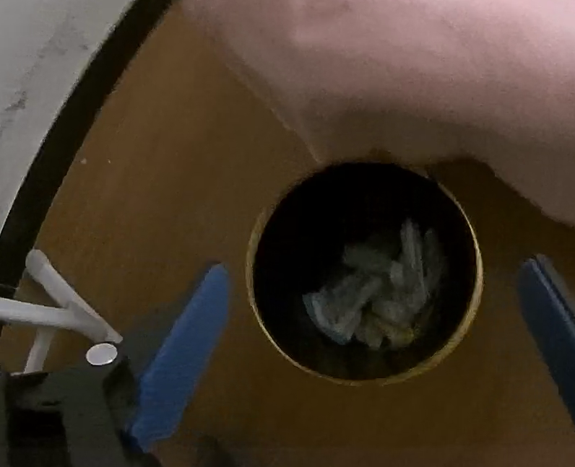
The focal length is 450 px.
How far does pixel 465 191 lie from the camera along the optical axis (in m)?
0.646

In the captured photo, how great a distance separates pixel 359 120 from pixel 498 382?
1.488ft

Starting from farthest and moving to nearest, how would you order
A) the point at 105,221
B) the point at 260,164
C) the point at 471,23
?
the point at 105,221 > the point at 260,164 > the point at 471,23

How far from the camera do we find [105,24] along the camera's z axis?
2.835 feet

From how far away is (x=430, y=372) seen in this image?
612 millimetres

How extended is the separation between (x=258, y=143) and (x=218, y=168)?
0.087 m

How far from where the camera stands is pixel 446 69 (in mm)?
271

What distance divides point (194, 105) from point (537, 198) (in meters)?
0.689

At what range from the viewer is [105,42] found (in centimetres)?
89.0

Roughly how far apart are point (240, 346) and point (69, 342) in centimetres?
39.5

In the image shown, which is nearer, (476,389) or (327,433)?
(476,389)

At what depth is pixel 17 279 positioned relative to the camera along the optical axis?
94.1cm

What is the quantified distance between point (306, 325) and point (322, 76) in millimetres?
331

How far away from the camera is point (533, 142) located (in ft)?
0.887

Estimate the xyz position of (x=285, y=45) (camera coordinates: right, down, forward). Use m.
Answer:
(-0.005, -0.155, 0.347)

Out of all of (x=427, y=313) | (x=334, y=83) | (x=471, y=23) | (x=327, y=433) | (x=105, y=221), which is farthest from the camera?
(x=105, y=221)

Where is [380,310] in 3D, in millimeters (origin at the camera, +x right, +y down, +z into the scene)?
(119, 105, 577)

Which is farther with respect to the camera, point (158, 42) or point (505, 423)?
point (158, 42)

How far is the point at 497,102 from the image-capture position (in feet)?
0.860

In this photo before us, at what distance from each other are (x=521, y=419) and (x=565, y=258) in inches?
9.94

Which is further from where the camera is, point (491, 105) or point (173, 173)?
point (173, 173)

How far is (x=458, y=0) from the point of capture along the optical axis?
0.876 ft

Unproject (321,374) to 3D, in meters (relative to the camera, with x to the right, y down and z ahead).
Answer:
(0.029, 0.142, 0.432)
